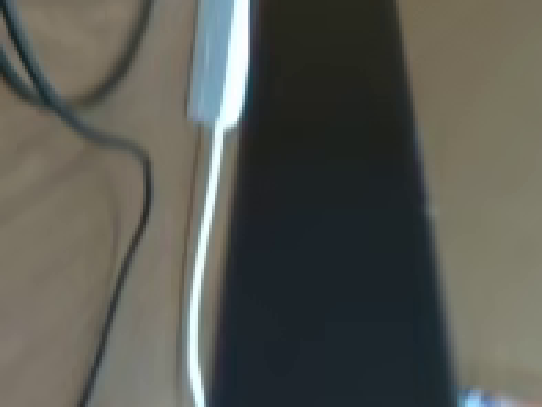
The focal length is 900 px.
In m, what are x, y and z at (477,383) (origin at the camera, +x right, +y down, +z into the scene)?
(0.245, 0.213, 1.031)

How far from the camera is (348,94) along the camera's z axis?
0.089 m

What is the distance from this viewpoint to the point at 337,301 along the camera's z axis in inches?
2.64

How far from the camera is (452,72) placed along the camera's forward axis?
0.931m

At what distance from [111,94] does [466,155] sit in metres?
0.567

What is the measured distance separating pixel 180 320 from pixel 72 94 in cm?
27.9

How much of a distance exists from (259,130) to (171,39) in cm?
45.1

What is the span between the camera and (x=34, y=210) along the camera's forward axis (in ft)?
1.357

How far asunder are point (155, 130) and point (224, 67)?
0.209 ft

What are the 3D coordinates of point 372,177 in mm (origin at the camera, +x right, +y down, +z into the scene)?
(9, -2, 79)

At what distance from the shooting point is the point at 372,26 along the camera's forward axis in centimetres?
10.1

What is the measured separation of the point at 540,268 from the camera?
0.968 metres

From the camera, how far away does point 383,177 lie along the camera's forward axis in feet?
0.258

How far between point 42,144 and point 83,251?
8.4 centimetres

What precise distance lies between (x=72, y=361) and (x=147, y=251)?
0.095 metres

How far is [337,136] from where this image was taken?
84mm

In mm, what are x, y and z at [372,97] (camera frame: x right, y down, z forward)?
(10, -10, 88)

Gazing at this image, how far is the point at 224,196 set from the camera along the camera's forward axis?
684mm
